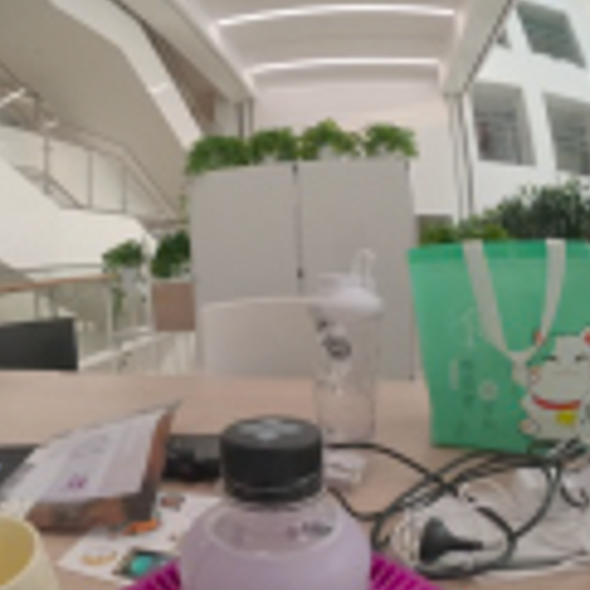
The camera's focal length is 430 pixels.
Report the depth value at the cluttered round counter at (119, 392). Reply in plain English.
Estimated at 81 cm.
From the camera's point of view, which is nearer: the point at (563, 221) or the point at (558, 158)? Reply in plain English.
That would be the point at (563, 221).
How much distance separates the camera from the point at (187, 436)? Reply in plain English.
The camera is 48 cm from the point at (187, 436).
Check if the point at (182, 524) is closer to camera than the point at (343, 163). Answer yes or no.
yes
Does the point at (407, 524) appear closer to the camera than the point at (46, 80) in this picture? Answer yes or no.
yes
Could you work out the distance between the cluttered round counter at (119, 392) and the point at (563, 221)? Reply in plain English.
I get 412 cm.
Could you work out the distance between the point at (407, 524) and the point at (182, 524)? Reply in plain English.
That's roughly 20 cm.
